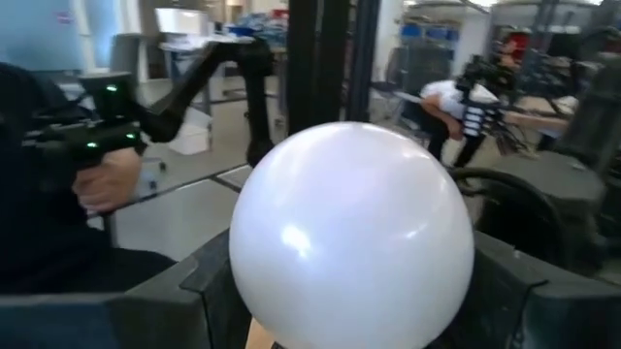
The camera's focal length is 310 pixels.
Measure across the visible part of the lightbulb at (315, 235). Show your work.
Physical size ~ 6.0 cm
Edge pixels: (230, 235), (473, 235)
Size in pixels = 473 - 230 = 243 px
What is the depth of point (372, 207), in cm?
6.8
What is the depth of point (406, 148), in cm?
7.8
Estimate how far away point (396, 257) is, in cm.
6.6
